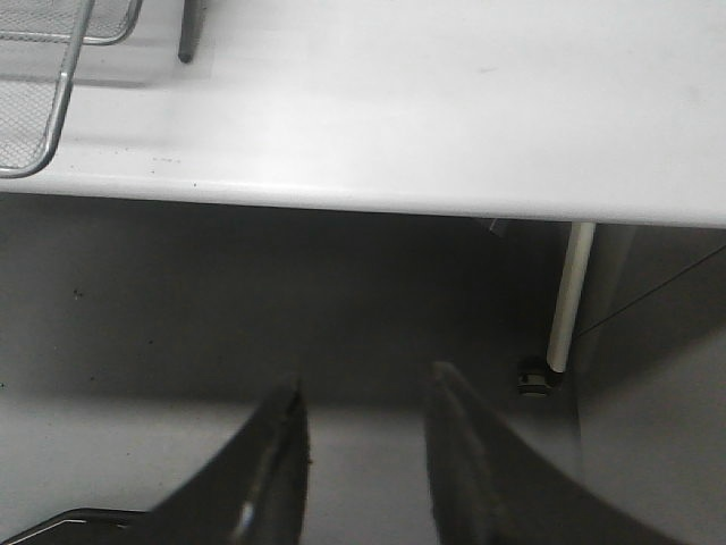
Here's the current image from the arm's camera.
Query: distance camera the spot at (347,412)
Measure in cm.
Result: 109.9cm.
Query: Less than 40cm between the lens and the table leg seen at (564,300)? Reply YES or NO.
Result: NO.
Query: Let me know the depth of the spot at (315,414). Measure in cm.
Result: 109.5cm.
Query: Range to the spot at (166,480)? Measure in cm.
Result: 103.0cm.
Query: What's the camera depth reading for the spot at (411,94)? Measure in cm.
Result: 44.7cm.
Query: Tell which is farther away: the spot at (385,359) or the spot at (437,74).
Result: The spot at (385,359).
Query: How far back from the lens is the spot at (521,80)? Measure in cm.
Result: 45.7cm.
